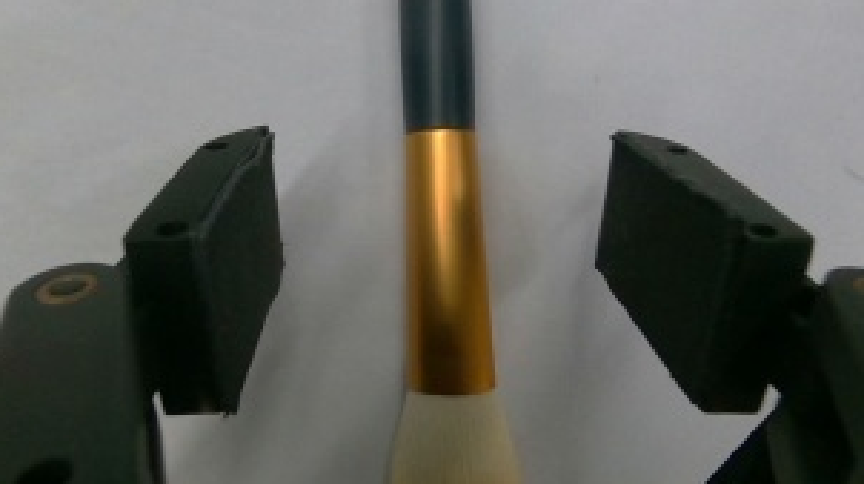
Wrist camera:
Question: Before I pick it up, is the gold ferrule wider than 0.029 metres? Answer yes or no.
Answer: no

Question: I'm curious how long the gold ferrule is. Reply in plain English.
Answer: The estimated length of the gold ferrule is 0.048 metres.

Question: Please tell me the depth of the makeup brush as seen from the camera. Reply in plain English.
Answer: The camera depth at the makeup brush is 0.113 metres.

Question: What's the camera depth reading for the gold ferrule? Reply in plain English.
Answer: Relative to the camera, the gold ferrule sits at a depth of 0.114 metres.

